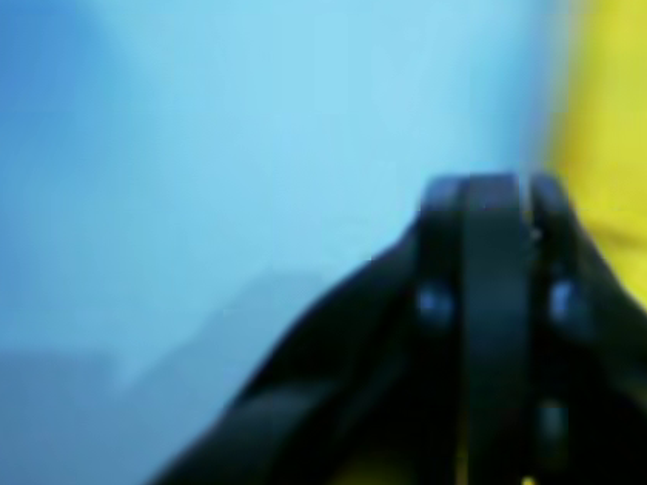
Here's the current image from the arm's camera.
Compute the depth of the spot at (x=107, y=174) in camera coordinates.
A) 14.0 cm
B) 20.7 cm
B
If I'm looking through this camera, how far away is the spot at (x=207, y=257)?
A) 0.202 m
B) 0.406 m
A
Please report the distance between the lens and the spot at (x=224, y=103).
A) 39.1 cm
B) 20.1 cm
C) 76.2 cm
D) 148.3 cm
B
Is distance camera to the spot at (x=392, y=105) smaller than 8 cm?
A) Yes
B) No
B
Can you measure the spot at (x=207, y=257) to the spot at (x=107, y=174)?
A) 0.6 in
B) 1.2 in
B
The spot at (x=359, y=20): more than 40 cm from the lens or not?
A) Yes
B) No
B
